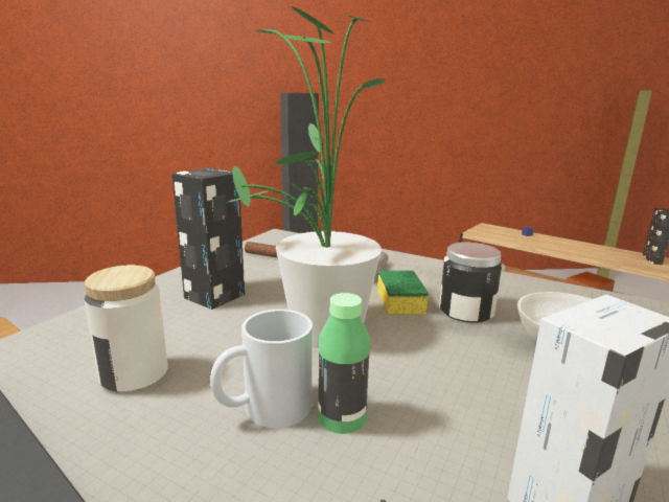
Q: Which lies at the greater depth: the mug at (272,368) or the surface at (204,218)?
A: The surface at (204,218).
Q: What's the camera depth reading for the box at (209,236)? A rough figure will do.
A: About 674mm.
Q: What's the depth of the bottle at (343,366) in this frame? A rough figure will do.
A: About 431mm.
Q: Report the depth value at the jar at (125,327). A rough figure will do.
A: About 482mm.
Q: which of the surface at (257,46) and the surface at (351,290) does the camera see from farther away
A: The surface at (257,46).
Q: Please tell me the depth of the surface at (480,292) as seen from the camera. A rough figure will do.
A: About 664mm.
Q: Depth of the surface at (201,179) from the viewer? A rough figure will do.
A: About 643mm.
